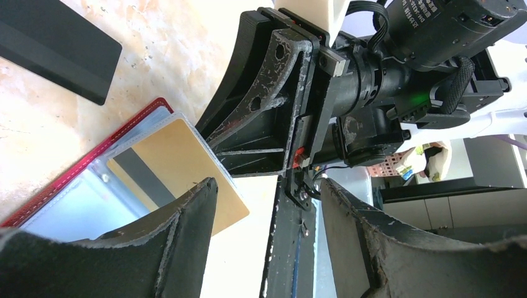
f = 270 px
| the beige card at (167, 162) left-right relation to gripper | left |
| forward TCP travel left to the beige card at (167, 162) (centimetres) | 1.5 |
